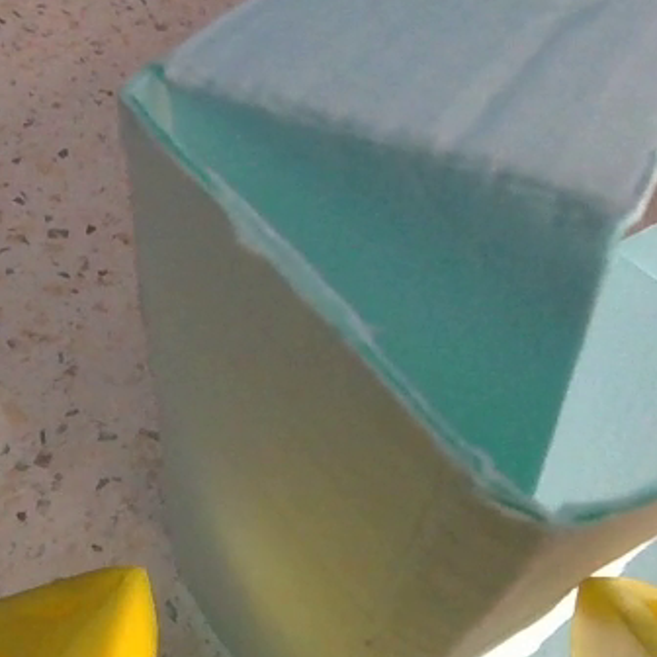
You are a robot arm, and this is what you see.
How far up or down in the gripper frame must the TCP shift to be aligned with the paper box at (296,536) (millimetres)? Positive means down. -18
